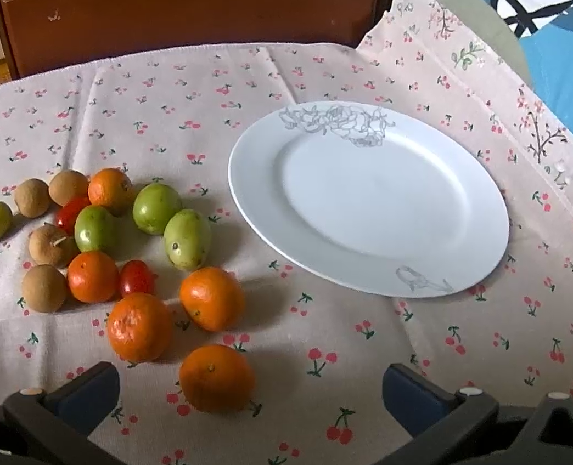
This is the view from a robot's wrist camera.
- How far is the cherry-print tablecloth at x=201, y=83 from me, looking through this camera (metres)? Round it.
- 0.39 m
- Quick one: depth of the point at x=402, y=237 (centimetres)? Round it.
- 26 cm
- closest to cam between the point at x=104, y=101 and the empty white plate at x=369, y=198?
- The empty white plate at x=369, y=198
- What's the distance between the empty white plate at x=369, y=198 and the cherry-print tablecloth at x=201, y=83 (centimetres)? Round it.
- 21 cm
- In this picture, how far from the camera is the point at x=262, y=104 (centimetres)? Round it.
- 37 cm
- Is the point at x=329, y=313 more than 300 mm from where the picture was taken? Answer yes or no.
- No
